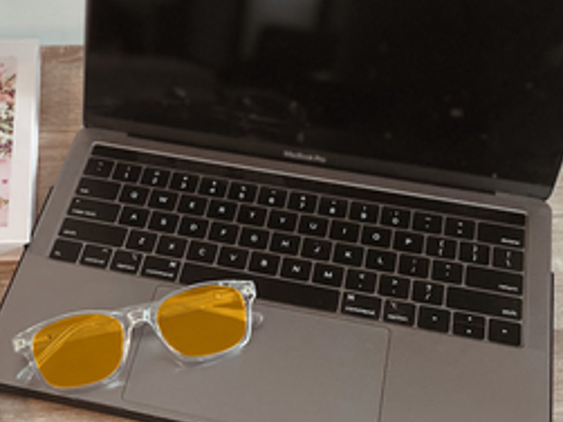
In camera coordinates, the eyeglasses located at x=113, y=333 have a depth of 64.2 centimeters.
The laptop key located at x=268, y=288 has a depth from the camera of 66.7 centimeters.
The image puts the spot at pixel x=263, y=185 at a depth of 71.8 centimeters.
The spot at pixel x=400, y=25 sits 66.9 centimeters from the camera.
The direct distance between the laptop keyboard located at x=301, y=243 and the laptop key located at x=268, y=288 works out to 4.0 centimeters.
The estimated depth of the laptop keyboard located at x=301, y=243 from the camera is 68.8 centimeters.
